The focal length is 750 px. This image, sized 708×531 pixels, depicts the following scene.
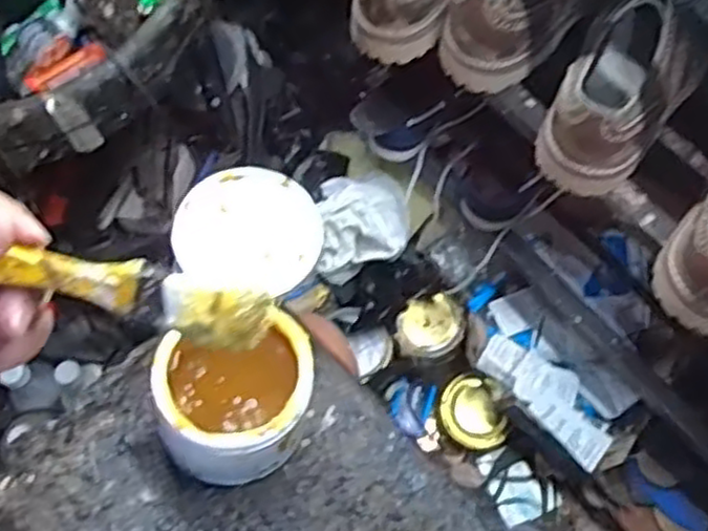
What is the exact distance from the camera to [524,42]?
646 mm

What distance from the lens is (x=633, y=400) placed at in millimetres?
889

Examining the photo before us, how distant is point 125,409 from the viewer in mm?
559

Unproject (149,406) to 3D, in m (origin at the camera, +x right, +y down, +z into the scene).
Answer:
(-0.153, 0.105, 0.562)

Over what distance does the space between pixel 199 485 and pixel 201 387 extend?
0.243 feet

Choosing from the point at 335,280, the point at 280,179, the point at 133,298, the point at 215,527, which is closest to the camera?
the point at 133,298

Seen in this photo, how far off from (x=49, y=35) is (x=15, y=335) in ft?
1.409

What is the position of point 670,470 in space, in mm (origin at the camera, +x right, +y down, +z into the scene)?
(374, 242, 873)

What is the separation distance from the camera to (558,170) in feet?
2.081

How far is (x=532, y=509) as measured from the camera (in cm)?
100.9

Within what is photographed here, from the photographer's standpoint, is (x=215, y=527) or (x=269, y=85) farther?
(x=269, y=85)

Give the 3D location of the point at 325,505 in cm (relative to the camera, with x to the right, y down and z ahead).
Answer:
(-2.0, 17.1, 53.3)

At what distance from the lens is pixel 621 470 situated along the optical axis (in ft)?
2.968

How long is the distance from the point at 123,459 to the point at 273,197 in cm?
22.2

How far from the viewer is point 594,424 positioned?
0.916 metres

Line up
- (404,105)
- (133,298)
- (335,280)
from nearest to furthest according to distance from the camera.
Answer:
(133,298), (404,105), (335,280)

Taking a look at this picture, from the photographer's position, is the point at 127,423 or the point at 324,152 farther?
the point at 324,152

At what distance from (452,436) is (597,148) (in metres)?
0.550

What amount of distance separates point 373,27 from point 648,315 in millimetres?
529

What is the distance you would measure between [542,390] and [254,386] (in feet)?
1.707

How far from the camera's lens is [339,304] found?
1.012 meters

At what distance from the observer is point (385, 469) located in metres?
0.557

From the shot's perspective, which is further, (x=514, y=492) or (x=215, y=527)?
(x=514, y=492)
